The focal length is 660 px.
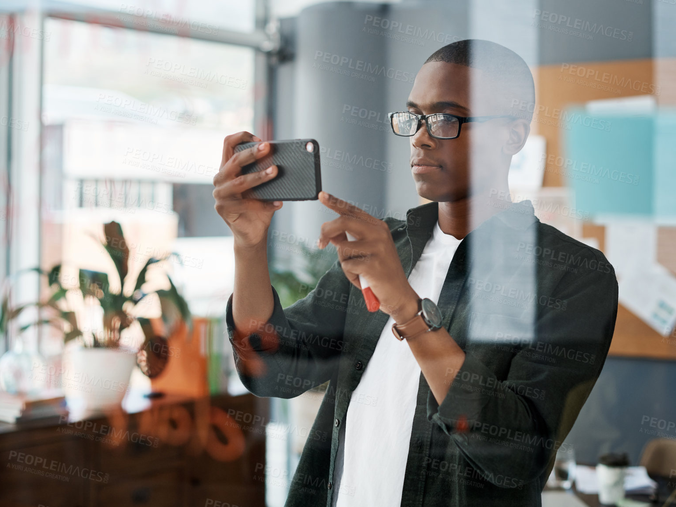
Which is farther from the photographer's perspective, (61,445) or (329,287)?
(61,445)

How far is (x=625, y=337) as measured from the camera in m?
1.57

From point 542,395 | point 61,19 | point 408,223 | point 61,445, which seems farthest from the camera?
point 61,19

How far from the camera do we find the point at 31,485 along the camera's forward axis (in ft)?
4.32

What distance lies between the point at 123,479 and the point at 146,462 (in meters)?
0.06

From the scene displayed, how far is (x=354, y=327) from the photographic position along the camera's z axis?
745 millimetres

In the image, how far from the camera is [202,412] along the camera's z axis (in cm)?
156

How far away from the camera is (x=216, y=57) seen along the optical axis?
1871mm

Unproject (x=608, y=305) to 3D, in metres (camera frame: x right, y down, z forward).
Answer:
(0.26, 0.05, 0.63)

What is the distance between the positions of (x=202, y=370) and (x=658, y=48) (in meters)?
1.22

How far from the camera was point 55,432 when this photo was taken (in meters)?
1.36

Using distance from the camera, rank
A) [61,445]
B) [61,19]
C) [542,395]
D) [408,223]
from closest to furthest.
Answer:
[542,395] → [408,223] → [61,445] → [61,19]

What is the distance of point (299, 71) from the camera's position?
162 centimetres

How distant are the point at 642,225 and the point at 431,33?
72 cm

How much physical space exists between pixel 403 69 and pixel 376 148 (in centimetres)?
18

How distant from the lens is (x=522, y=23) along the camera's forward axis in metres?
1.17

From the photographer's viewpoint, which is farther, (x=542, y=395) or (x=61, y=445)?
(x=61, y=445)

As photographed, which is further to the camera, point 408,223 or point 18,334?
point 18,334

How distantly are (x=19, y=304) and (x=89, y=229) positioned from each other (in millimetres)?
267

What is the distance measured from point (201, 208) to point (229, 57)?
50 centimetres

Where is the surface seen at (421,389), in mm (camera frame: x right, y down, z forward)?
(83, 136, 659)

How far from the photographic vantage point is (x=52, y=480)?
53.0 inches

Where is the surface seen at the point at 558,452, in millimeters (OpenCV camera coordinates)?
(434, 391, 1302)
